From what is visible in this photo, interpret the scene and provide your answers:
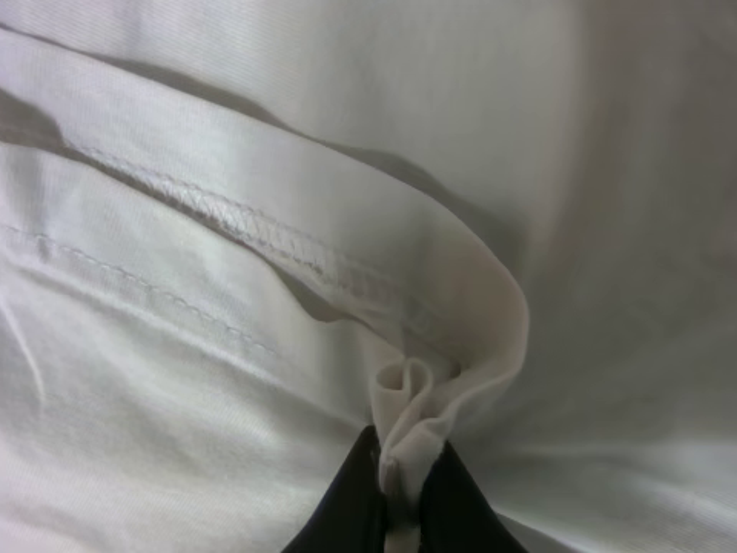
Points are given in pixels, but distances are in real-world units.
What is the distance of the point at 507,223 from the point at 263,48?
50 millimetres

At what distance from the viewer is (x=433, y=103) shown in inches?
3.16

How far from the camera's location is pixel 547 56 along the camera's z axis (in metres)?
0.076

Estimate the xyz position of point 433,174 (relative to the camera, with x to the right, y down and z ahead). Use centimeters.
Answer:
(1.1, -1.7, 8.2)

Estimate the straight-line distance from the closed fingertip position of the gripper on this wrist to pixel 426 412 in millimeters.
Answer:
12

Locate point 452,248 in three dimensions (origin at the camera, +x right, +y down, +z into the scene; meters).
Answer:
(0.014, -0.005, 0.084)

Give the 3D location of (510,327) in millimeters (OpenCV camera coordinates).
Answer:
(25, 9, 85)

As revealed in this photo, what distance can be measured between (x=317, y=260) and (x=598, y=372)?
52 millimetres

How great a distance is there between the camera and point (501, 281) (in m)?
0.083

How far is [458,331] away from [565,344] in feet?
0.061

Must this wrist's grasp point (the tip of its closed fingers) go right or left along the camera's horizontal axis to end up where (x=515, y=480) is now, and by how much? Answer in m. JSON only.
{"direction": "right", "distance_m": 0.022}

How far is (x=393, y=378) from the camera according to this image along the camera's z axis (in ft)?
0.293

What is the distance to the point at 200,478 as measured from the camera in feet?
0.321

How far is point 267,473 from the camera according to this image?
9.6 cm

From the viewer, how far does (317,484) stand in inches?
3.75

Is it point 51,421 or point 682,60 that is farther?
point 51,421

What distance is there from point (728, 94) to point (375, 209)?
0.059 m

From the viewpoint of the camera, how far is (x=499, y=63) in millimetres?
78

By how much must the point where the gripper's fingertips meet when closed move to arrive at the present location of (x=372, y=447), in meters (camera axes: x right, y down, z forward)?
(-0.005, -0.005, -0.013)

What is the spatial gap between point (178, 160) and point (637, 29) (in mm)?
78

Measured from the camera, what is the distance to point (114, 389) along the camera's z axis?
96 mm

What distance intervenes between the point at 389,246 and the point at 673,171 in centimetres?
4.8
